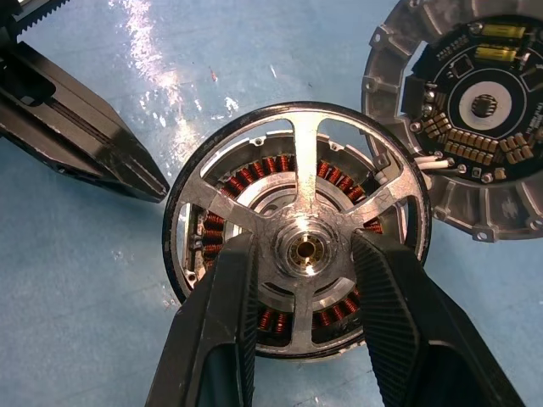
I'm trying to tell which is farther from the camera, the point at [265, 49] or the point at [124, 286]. the point at [265, 49]
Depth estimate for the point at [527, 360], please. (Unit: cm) ~16.7 centimeters
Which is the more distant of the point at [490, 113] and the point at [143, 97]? the point at [143, 97]
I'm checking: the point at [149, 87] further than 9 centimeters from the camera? yes
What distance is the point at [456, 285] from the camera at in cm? ~17.6 centimeters
